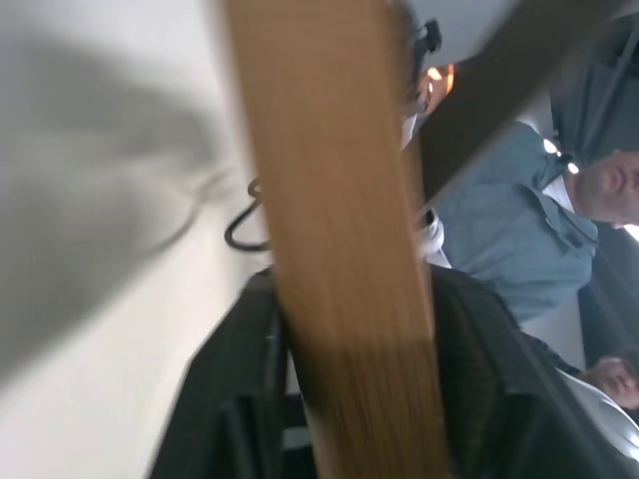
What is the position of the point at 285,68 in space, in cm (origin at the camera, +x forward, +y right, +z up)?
(6.5, -0.6, 2.8)

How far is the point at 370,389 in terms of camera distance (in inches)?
2.65

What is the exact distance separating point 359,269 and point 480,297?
0.077 ft

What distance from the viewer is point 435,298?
7.3 centimetres

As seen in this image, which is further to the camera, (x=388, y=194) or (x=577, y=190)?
(x=577, y=190)

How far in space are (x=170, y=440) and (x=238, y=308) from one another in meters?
0.03

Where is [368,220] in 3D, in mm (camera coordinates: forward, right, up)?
(64, 8, 3)

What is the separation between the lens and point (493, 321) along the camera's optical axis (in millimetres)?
65

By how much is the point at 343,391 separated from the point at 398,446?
1.4cm

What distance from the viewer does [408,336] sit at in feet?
0.21

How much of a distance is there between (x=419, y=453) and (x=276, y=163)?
0.185ft

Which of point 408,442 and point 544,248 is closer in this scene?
point 408,442

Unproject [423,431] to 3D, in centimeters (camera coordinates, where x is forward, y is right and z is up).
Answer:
(6.8, 1.8, -3.3)

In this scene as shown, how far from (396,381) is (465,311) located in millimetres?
17

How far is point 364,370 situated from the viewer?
2.63 inches

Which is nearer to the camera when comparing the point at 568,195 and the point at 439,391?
the point at 439,391

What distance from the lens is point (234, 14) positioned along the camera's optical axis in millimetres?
66

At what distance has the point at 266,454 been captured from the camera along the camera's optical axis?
0.199 feet

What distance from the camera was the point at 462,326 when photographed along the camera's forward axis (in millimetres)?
64

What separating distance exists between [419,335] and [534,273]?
96.7cm

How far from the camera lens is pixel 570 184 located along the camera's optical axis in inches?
36.18
